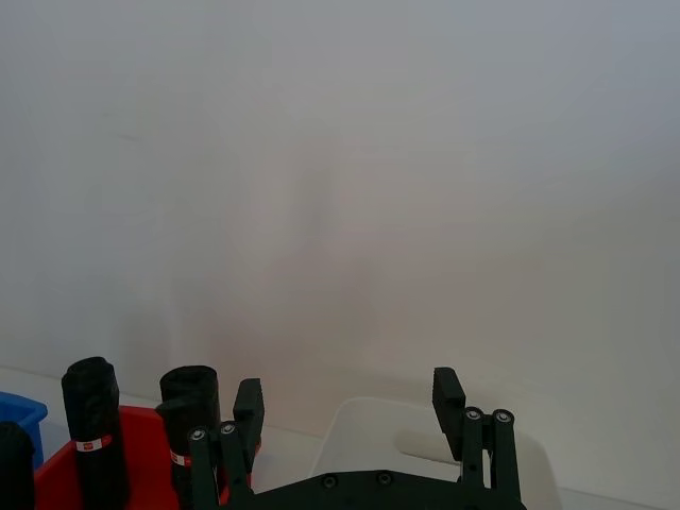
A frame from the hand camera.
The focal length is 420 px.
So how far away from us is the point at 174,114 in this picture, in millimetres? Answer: 453 millimetres or so.
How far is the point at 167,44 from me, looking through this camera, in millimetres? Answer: That's 432 millimetres.
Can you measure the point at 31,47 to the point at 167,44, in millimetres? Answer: It's about 172 millimetres.
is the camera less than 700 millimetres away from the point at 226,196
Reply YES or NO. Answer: YES.
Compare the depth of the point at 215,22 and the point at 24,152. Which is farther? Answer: The farther one is the point at 24,152.
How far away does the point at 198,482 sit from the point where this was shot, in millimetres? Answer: I'd estimate 121 millimetres.
